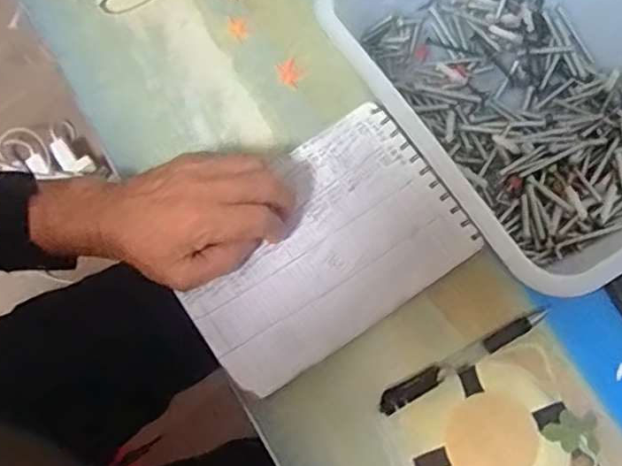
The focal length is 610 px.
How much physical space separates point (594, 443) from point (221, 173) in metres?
0.313

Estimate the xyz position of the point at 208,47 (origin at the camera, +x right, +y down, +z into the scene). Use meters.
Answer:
(-0.082, -0.148, 0.498)

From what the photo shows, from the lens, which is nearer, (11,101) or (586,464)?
(586,464)

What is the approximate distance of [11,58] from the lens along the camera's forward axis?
0.995 metres

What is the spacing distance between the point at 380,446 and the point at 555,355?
0.464ft

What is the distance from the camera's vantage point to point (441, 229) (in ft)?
1.469

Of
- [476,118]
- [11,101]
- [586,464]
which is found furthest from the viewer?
[11,101]

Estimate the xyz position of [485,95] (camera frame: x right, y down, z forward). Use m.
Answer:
(0.137, -0.107, 0.482)

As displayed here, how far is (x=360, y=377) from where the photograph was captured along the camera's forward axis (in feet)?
1.384

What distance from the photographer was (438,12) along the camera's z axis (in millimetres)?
503

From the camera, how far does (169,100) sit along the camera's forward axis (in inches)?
19.16

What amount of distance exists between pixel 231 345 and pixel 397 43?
0.270 metres

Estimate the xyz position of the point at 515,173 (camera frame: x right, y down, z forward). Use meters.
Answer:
(0.153, -0.044, 0.457)

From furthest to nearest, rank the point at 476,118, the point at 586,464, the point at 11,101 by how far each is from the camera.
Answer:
1. the point at 11,101
2. the point at 476,118
3. the point at 586,464

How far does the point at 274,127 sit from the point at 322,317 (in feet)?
0.503

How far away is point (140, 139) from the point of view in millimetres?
484

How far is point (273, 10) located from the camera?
51.2 cm

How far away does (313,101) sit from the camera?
484mm

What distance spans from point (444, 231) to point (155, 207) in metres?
0.205

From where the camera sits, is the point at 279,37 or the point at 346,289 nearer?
the point at 346,289

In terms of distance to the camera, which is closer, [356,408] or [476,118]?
[356,408]

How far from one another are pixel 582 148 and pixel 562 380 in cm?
17.2

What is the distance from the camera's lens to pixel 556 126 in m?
0.467
